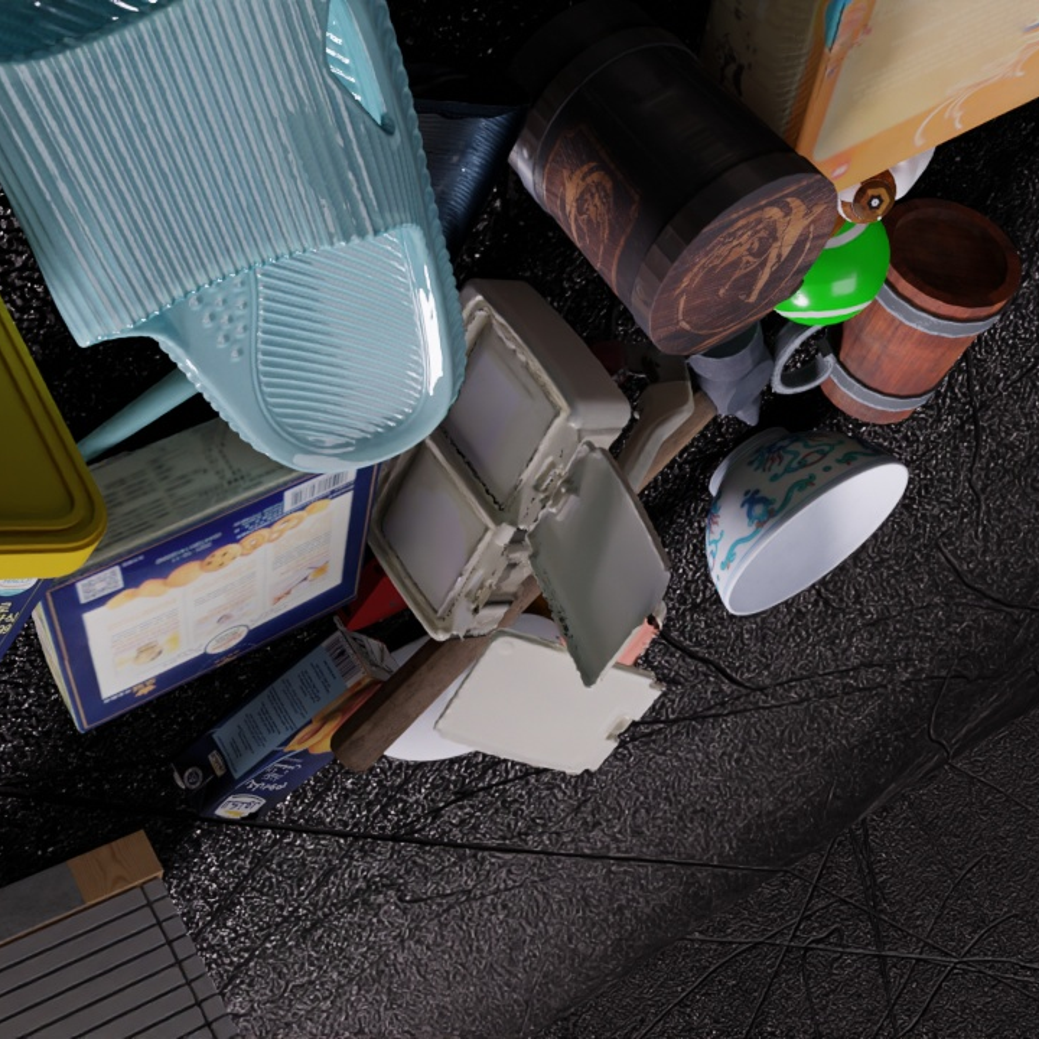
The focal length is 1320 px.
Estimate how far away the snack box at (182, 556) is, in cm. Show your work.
Endpoints: (37, 634), (376, 468)
True size ~ 15.8 cm
Size in the image = sqrt((376 - 37)**2 + (634 - 468)**2) = 377 px
Depth = focal length * true size / size in the image = 1320 * 15.8 / 377 = 55.3 cm
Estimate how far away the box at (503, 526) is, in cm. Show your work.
Endpoints: (522, 282), (447, 744)
True size ~ 19.4 cm
Size in the image = sqrt((522 - 447)**2 + (744 - 282)**2) = 468 px
Depth = focal length * true size / size in the image = 1320 * 19.4 / 468 = 54.7 cm
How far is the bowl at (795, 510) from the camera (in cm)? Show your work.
Endpoints: (709, 486), (907, 486)
True size ~ 13.0 cm
Size in the image = 907 - 709 = 198 px
Depth = focal length * true size / size in the image = 1320 * 13.0 / 198 = 86.7 cm
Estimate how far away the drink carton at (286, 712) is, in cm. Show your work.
Endpoints: (198, 805), (390, 651)
True size ~ 14.1 cm
Size in the image = sqrt((390 - 198)**2 + (805 - 651)**2) = 246 px
Depth = focal length * true size / size in the image = 1320 * 14.1 / 246 = 75.7 cm
